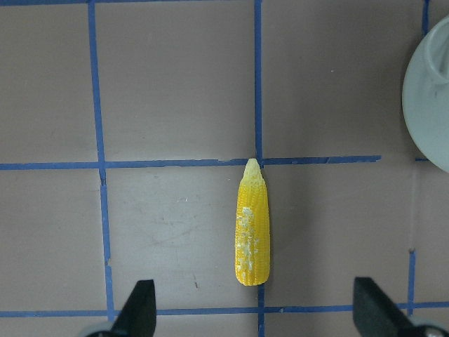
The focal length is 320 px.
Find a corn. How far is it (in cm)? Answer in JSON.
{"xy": [253, 219], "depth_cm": 47.5}
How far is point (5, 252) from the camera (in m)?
0.504
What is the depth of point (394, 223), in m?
0.502
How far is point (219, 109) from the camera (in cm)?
47.9
